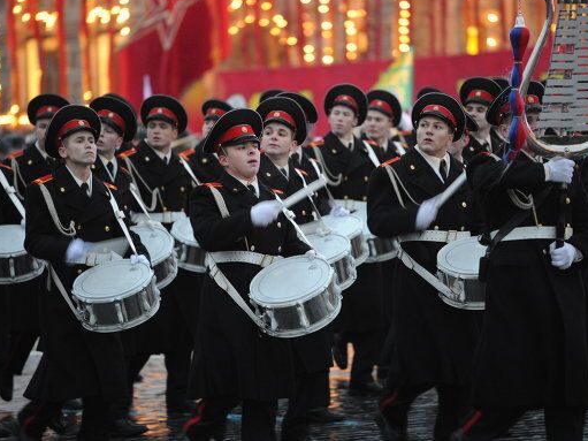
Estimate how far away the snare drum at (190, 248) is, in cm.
2042.2
